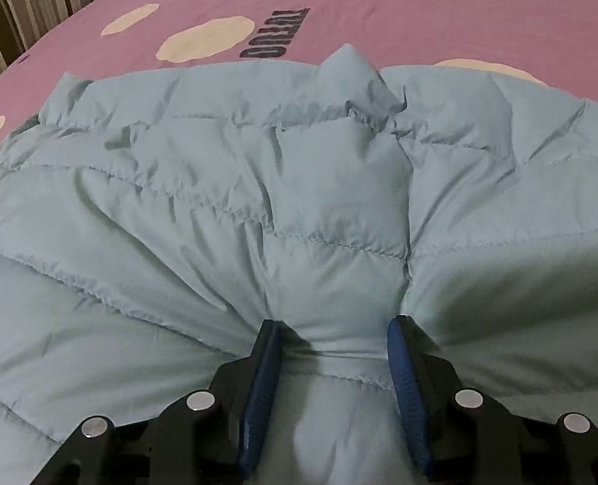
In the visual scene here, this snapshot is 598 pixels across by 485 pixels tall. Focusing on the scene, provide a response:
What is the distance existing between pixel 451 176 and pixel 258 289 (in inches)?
3.50

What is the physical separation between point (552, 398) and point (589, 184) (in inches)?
3.64

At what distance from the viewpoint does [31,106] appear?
305mm

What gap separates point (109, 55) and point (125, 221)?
28.6cm

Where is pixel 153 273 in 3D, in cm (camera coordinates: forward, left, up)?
(13.7, 5.8, -1.2)

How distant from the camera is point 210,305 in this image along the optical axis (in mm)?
131

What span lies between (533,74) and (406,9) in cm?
12.5

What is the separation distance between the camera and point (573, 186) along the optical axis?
12.2 centimetres

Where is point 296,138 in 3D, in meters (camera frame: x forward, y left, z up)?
(0.159, 0.001, 0.046)

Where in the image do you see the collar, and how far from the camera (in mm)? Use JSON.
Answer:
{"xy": [352, 71], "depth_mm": 162}

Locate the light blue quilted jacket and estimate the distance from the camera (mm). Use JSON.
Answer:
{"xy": [271, 175], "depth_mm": 151}

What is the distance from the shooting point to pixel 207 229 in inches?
5.65

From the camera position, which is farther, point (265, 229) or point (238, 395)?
point (265, 229)

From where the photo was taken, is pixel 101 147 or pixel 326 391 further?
pixel 101 147

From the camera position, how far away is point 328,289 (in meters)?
0.123

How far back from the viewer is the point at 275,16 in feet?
0.896

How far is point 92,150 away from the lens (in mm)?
169

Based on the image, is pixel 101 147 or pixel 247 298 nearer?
pixel 247 298

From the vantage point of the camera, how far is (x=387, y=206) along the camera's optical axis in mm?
136
